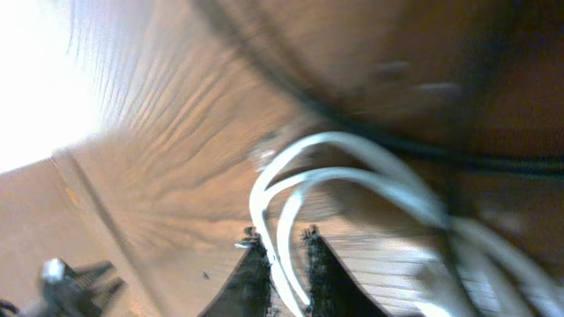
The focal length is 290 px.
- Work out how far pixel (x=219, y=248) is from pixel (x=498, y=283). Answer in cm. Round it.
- 16 cm
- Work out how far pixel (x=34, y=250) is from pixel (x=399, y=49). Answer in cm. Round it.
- 119 cm
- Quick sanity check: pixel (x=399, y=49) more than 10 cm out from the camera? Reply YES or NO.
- NO
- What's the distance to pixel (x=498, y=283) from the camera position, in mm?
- 73 mm
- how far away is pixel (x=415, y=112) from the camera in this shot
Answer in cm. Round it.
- 7 cm
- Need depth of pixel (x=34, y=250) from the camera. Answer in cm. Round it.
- 89 cm
